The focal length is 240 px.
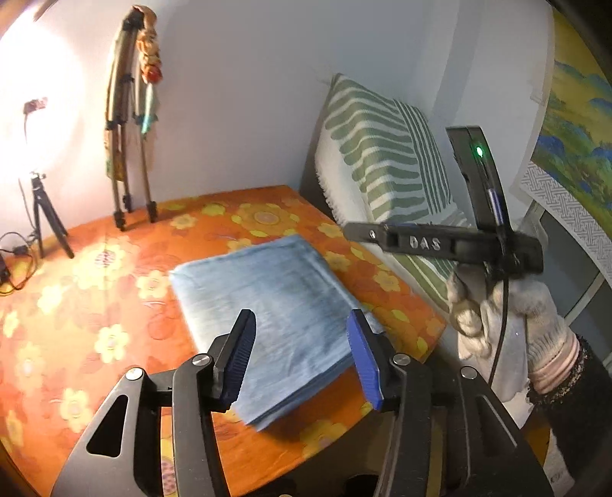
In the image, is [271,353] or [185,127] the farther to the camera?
[185,127]

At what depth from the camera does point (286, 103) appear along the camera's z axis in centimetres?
56.5

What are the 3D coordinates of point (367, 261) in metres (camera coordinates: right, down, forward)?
(0.158, 0.018, 0.552)

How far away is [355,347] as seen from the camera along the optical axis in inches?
3.96

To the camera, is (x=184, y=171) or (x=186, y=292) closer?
(x=186, y=292)

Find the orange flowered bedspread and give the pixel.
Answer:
(96, 306)

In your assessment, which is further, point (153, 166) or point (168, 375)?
point (153, 166)

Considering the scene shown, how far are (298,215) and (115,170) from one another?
0.469 metres

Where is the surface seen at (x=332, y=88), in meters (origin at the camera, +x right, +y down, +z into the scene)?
(0.092, -0.503, 0.582)

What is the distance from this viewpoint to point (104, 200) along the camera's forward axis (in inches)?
16.21

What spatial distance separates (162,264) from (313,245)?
327mm

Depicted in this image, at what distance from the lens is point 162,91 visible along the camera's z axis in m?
0.353

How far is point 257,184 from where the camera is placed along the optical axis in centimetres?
70.4

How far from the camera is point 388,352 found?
0.084 metres

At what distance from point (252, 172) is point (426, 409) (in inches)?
27.47

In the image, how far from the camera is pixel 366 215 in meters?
0.620

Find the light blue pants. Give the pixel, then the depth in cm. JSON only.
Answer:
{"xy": [275, 313], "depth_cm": 32.4}

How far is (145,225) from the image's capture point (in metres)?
0.449

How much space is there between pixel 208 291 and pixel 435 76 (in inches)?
49.31
